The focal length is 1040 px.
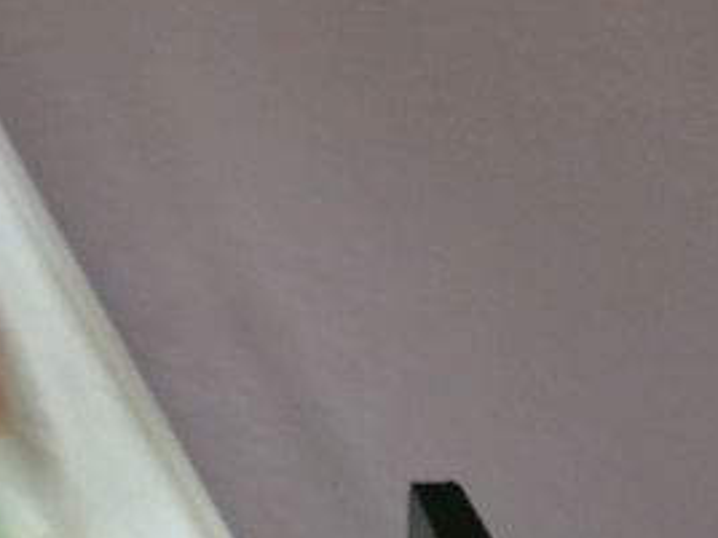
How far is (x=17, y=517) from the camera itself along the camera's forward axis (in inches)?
10.71

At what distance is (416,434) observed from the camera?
1.158 ft

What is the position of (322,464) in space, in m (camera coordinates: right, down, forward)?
(-0.013, 0.062, 0.344)

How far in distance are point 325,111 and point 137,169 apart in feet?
0.218

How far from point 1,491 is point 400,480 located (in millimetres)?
137

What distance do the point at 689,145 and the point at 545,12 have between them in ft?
0.228

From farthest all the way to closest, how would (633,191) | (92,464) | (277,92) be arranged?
(633,191) > (277,92) > (92,464)

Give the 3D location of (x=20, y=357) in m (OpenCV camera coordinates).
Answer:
(-0.105, 0.028, 0.314)

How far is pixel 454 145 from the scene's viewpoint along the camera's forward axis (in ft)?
1.179

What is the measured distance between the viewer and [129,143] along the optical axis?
328 mm

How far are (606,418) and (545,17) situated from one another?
0.139 meters

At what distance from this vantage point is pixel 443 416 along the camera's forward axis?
356 millimetres

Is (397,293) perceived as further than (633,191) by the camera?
No

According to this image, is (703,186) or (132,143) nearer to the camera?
(132,143)

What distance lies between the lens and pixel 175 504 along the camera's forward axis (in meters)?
0.327

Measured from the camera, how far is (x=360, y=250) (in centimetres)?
34.9

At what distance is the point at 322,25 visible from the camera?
1.139 feet

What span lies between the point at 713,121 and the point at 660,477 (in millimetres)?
125

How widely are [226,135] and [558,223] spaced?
118 mm

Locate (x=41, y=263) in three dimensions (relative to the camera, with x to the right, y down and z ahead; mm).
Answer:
(-100, -1, 316)

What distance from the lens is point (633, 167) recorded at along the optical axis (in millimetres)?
378

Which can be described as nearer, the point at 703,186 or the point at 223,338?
the point at 223,338

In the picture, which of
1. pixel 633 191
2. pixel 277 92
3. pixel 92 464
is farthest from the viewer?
pixel 633 191
